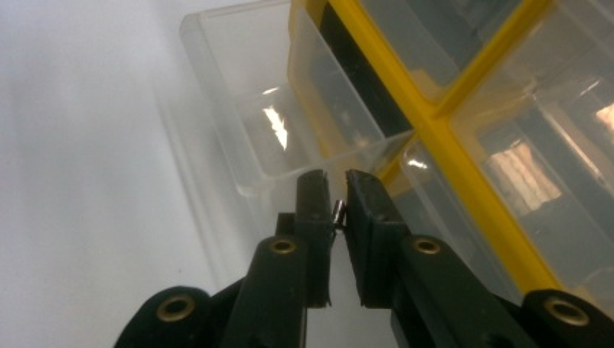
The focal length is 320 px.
Operator: Let me know the depth of the spot at column 362, row 128. (in cm) Round it. Tell me briefly.
Robot: Maybe 18 cm.
Operator: What's the z-distance of the spot at column 16, row 205 from the camera? (in cm) Round it. Tell me briefly.
Robot: The camera is 22 cm from the spot at column 16, row 205.
Operator: What distance is the spot at column 442, row 96 from the camera at? (in cm) Round it. Tell me briefly.
Robot: Looks like 15 cm.
Operator: Is the spot at column 54, row 239 more than 9.1 cm from where the picture was taken? (yes/no)
Robot: yes
Operator: Guess how far the spot at column 582, row 200 is from the lens. (in cm) Round it. Tell me briefly.
Robot: I'd estimate 11 cm.
